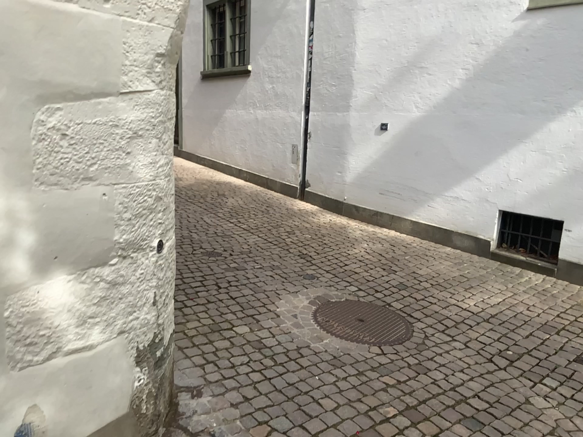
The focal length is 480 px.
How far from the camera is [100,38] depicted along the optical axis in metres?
1.62

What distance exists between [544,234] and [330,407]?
3.07m

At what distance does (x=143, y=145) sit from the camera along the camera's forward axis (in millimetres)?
1850

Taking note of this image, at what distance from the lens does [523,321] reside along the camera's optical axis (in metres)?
3.55

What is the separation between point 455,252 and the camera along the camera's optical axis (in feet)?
16.0

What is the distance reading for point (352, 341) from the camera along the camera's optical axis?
3162mm

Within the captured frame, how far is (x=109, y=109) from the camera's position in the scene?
1.70 meters

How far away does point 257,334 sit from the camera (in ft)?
10.1

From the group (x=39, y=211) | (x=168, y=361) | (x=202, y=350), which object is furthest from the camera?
(x=202, y=350)

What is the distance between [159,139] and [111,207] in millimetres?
341

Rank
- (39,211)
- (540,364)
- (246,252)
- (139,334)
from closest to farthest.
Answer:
1. (39,211)
2. (139,334)
3. (540,364)
4. (246,252)

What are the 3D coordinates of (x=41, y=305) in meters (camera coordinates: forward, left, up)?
(1.62, 0.82, -0.29)

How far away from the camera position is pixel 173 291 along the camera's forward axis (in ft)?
6.98

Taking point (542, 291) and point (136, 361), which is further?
point (542, 291)

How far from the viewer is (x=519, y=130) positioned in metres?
4.52

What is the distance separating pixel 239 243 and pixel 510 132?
111 inches

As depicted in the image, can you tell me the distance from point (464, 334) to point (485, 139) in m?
2.26

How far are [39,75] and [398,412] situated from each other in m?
2.16

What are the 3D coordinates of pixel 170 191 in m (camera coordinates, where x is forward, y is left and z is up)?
(2.06, 0.49, 0.12)

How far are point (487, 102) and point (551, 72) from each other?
2.01 feet

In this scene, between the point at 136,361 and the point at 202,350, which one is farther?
the point at 202,350

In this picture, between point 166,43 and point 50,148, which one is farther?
point 166,43

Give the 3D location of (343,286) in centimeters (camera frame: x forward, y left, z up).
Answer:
(403, -48, -57)
